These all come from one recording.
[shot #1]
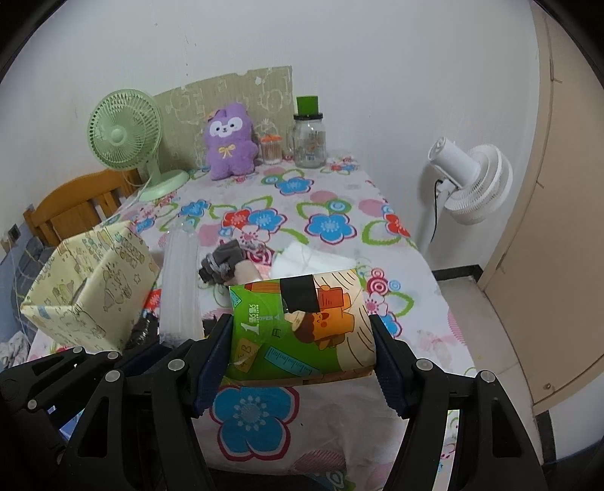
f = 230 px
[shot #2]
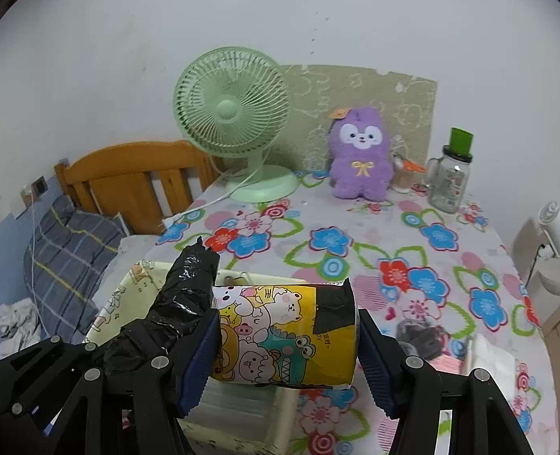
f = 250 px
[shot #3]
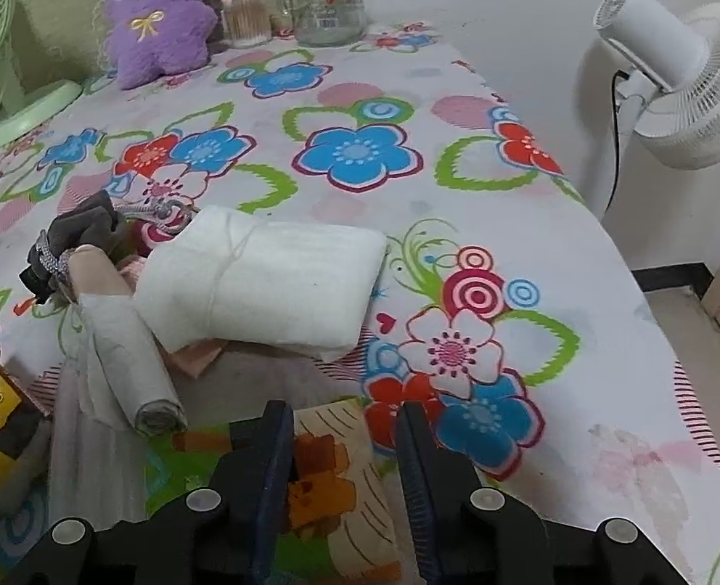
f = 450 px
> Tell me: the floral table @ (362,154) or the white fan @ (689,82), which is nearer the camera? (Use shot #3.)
the floral table
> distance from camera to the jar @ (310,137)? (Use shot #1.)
roughly 50.5 centimeters
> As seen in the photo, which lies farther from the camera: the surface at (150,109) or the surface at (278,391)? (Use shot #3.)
the surface at (150,109)
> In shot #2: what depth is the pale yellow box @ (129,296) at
roughly 22.4 centimeters
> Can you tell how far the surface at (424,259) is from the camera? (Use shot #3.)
roughly 20.4 centimeters
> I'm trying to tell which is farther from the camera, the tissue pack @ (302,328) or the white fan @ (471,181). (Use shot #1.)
the white fan
